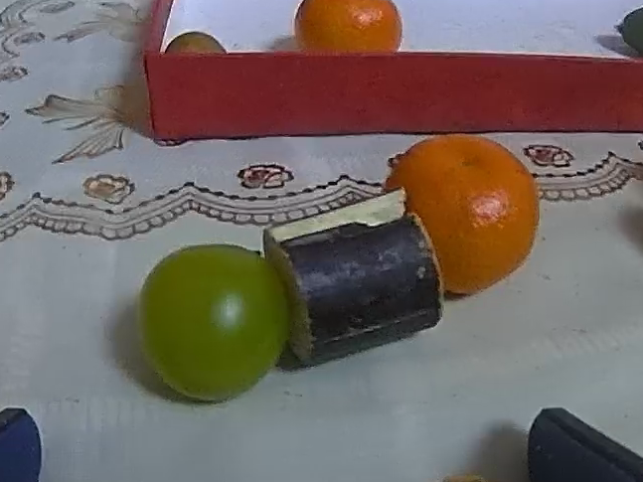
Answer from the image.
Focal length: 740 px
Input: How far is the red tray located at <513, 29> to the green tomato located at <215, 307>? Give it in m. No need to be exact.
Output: 0.27 m
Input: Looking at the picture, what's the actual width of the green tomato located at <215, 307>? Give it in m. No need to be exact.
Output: 0.03 m
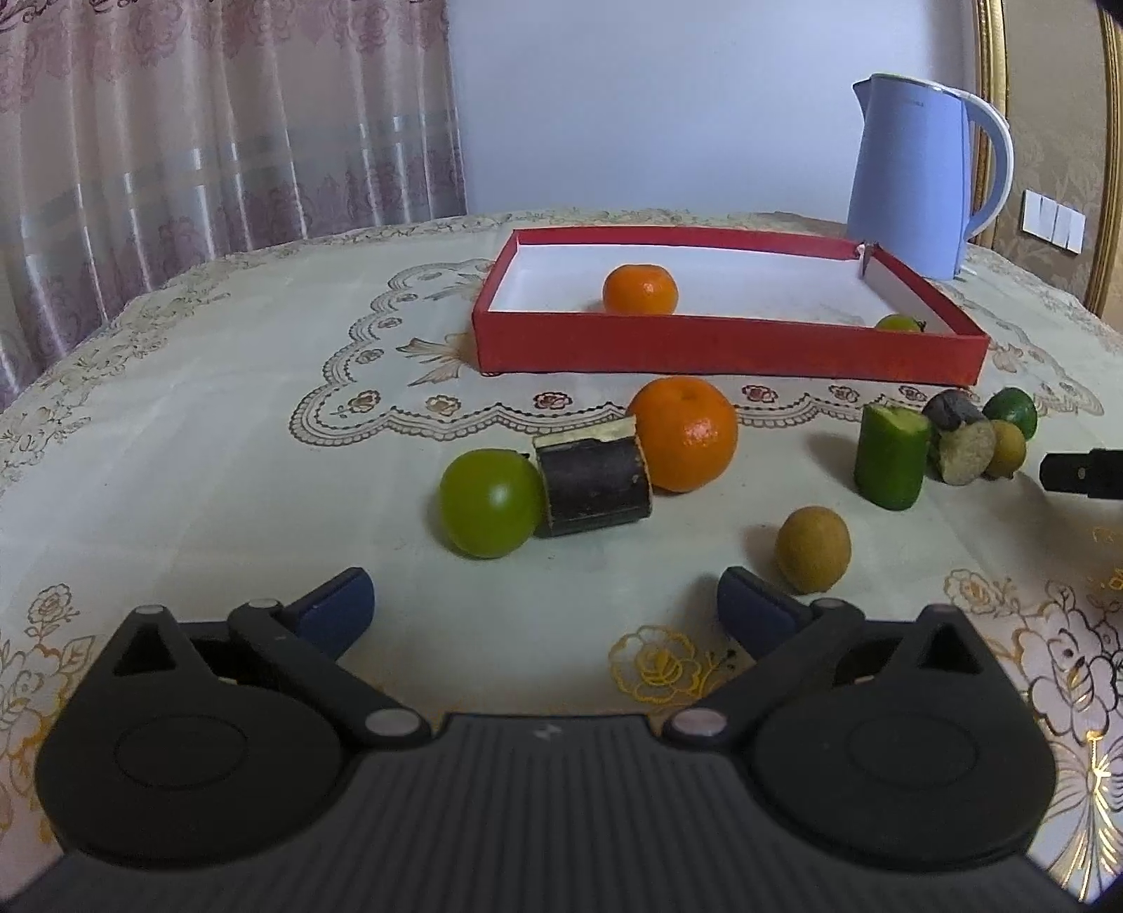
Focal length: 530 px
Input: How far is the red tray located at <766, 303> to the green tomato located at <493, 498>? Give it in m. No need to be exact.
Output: 0.27 m
